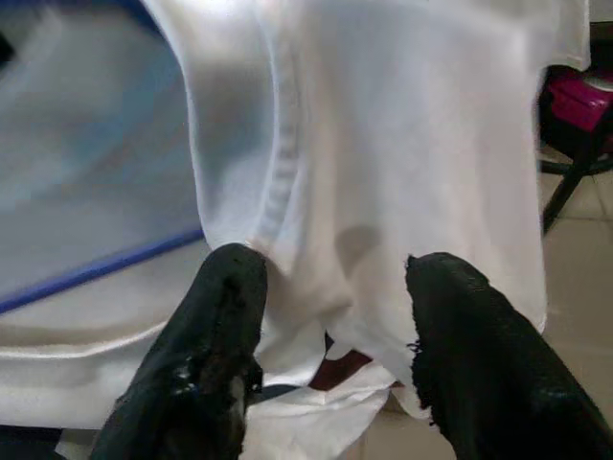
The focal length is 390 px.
* **more remote of the spot at (84,274) and the collar at (278,182):** the spot at (84,274)
* **the spot at (438,253) distance from lens:** 9 cm
* **depth to the spot at (77,342):** 16 cm
* **depth at the spot at (271,227):** 10 cm
* **the spot at (222,119) camera range:** 9 cm
* **camera depth of the spot at (220,349):** 6 cm
